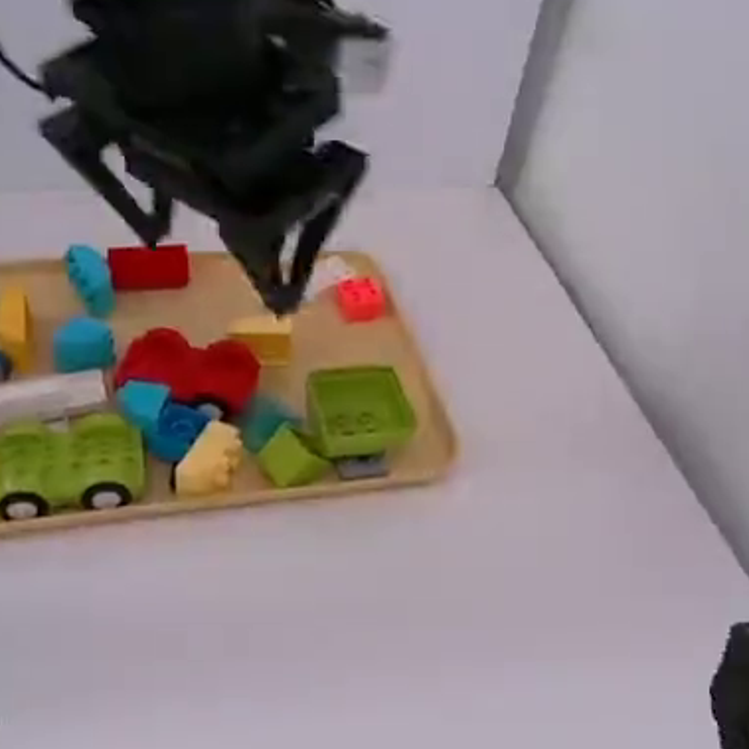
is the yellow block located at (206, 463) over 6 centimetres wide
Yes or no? no
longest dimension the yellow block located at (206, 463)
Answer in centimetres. 5.4 centimetres
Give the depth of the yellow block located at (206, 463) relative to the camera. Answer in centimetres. 48.6 centimetres
